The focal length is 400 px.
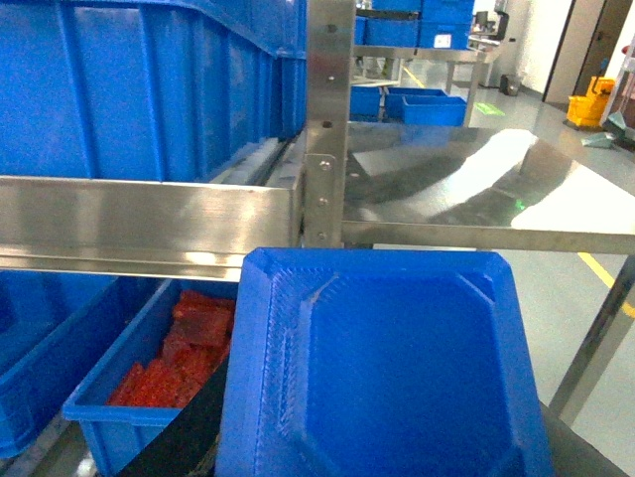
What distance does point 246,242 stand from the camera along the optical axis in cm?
38.8

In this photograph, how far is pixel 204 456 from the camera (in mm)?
61

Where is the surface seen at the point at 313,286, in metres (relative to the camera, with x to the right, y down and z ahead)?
(-0.002, 0.006, 0.064)

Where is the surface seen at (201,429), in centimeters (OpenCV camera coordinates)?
(-2.0, 2.9, 6.4)

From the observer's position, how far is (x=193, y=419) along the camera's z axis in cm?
6.5

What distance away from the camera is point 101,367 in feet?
2.352

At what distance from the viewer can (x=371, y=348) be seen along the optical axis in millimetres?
63

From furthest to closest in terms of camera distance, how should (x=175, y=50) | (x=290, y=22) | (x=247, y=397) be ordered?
(x=290, y=22) > (x=175, y=50) > (x=247, y=397)

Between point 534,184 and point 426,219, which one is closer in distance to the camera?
point 426,219

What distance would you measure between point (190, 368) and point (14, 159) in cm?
59.1

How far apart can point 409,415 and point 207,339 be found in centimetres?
93.9

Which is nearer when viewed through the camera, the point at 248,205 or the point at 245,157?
the point at 248,205

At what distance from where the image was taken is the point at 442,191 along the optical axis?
75.0cm

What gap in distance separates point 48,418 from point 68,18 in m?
0.780

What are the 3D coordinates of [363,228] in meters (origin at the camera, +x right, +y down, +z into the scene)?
(0.057, -0.032, 0.623)

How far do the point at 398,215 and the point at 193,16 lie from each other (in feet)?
1.351

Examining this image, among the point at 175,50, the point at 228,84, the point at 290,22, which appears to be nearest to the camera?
the point at 175,50

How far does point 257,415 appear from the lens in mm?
60

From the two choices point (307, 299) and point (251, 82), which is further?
point (251, 82)

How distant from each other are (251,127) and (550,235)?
1.629 feet

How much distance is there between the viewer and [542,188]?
78.3cm

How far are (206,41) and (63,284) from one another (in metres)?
0.927

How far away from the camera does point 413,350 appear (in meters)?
0.063
